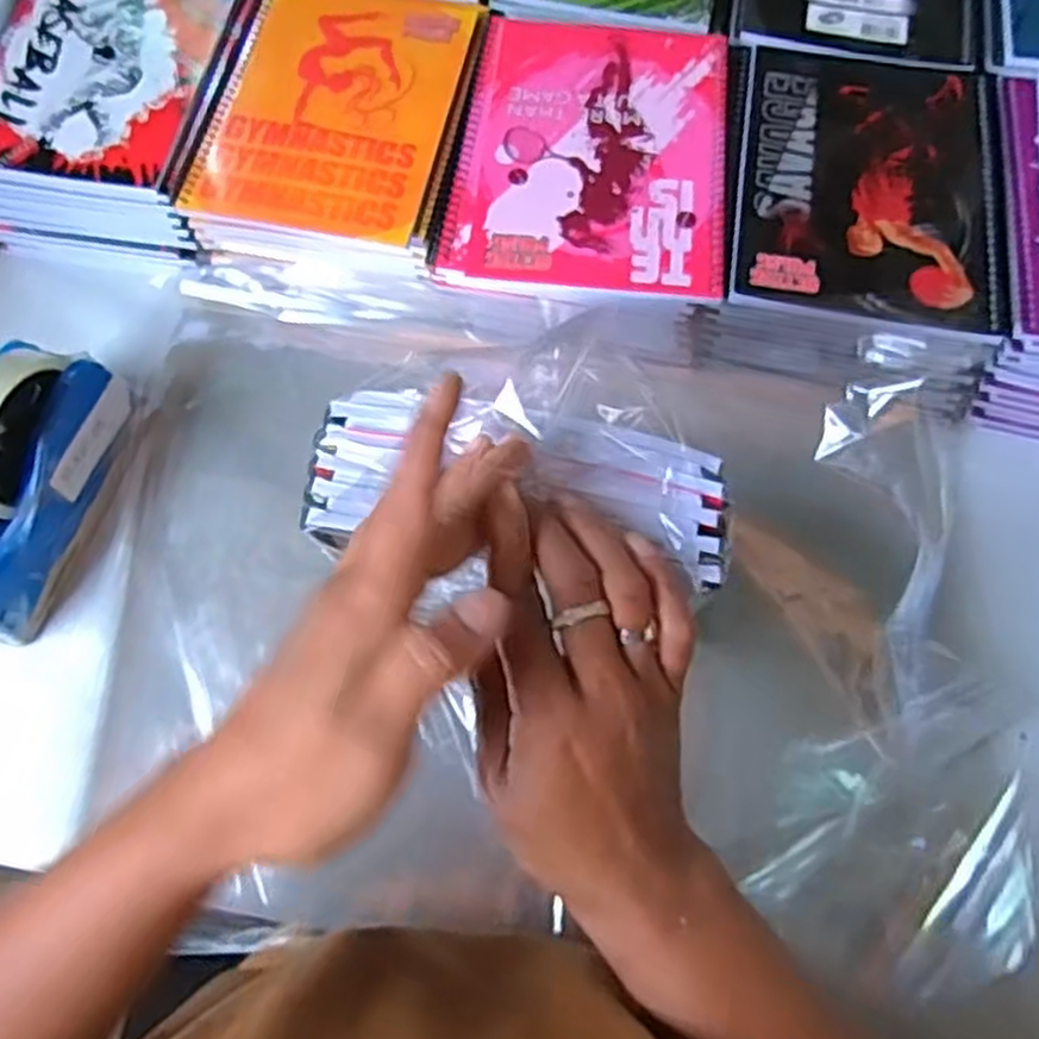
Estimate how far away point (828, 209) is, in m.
0.523
